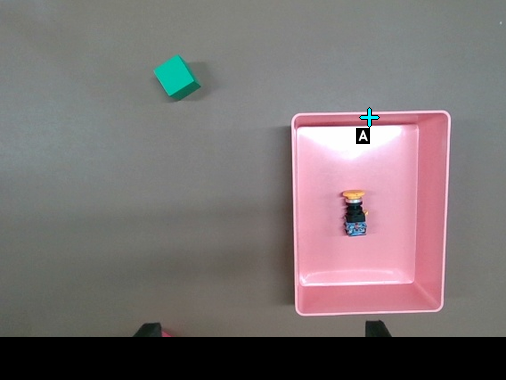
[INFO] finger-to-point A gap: 44.5 centimeters
